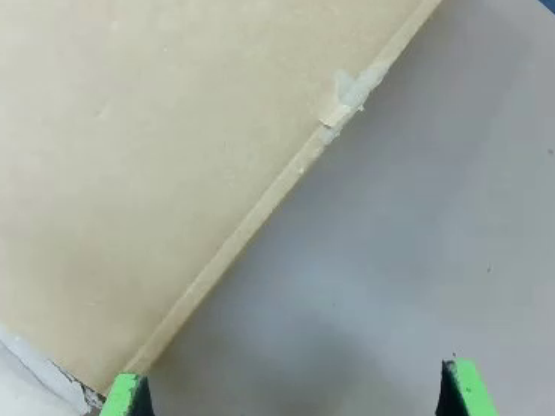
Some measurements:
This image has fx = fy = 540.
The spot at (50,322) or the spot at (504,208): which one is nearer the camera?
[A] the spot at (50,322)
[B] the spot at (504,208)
A
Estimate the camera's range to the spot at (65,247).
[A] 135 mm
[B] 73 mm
A
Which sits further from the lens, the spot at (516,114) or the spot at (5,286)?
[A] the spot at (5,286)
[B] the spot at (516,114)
B
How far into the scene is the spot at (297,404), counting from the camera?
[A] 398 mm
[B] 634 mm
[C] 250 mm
C
